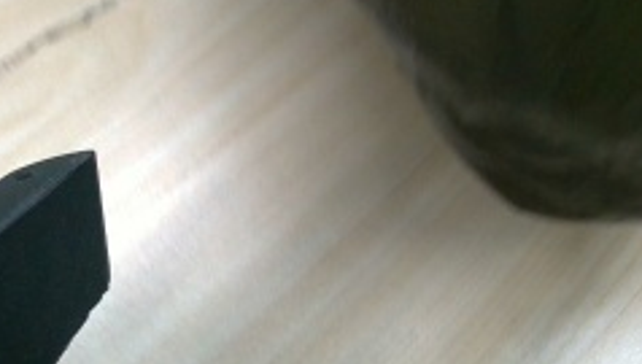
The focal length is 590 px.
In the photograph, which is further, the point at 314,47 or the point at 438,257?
the point at 314,47

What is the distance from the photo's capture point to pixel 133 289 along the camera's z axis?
154 mm

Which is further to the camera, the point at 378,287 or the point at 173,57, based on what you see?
the point at 173,57

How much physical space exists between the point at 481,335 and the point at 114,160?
11.2 cm

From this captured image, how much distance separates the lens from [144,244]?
0.160 m

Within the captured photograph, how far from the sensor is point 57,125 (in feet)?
0.582

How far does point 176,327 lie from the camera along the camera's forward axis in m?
0.149

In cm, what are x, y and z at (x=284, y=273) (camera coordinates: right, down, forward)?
(-0.9, 2.4, 15.5)

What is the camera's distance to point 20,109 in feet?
0.592

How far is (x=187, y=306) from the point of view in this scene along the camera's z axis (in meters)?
0.151

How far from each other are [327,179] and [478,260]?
47 mm

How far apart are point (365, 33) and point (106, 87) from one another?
0.086 meters

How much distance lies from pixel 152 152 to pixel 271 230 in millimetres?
44

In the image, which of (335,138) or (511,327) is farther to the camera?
(335,138)

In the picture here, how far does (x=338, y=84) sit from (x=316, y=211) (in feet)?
0.147

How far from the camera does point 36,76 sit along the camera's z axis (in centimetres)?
18.6

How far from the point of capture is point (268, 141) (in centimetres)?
17.4

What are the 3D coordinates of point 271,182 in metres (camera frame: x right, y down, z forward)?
(-0.014, 0.000, 0.168)

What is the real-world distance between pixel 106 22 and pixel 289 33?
63 mm

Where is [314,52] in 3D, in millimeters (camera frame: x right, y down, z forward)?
(-2, -43, 191)

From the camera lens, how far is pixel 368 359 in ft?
0.476
